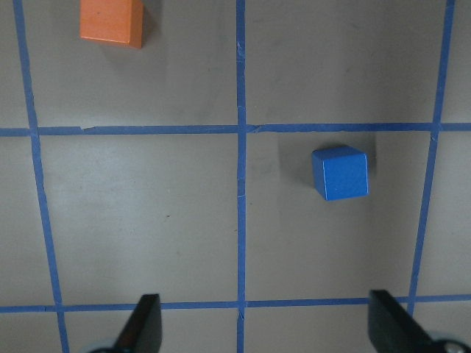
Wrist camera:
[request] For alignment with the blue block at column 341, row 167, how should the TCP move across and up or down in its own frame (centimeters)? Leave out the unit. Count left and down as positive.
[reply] [-10.1, -4.4]
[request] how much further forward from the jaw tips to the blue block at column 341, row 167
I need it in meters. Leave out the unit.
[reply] 0.220
